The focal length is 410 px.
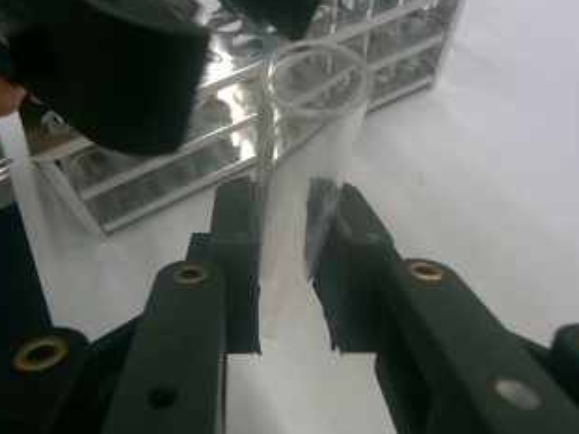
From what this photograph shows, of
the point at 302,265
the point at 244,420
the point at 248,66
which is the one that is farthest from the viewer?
the point at 248,66

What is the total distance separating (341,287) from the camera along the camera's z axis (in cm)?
8.1

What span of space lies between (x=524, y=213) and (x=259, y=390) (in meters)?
0.166

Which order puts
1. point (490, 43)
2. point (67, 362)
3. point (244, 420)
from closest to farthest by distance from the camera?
point (67, 362)
point (244, 420)
point (490, 43)

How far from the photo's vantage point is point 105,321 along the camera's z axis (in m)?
0.194

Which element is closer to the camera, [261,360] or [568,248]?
[261,360]

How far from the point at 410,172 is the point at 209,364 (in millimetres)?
212

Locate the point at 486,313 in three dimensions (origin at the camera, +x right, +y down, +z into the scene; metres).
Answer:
(0.031, 0.015, 0.066)

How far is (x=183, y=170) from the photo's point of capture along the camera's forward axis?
8.85 inches

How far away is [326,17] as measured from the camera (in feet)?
0.688

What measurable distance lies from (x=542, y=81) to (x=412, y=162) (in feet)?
0.394

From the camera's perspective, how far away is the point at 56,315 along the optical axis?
0.196 meters

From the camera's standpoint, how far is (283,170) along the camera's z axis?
73 millimetres

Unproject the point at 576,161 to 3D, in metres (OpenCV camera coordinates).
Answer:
(0.164, -0.032, 0.246)

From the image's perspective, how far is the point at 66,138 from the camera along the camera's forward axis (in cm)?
16.6

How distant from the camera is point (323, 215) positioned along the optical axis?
3.19 inches

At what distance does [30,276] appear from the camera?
24.6 centimetres

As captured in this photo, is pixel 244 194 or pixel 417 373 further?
pixel 244 194

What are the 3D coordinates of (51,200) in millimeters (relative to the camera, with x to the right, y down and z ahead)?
(-148, -10, 237)

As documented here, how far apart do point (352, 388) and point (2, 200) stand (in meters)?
1.245

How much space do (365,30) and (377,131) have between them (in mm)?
61

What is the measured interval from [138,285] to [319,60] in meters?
0.169

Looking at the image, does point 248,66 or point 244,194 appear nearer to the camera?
point 244,194
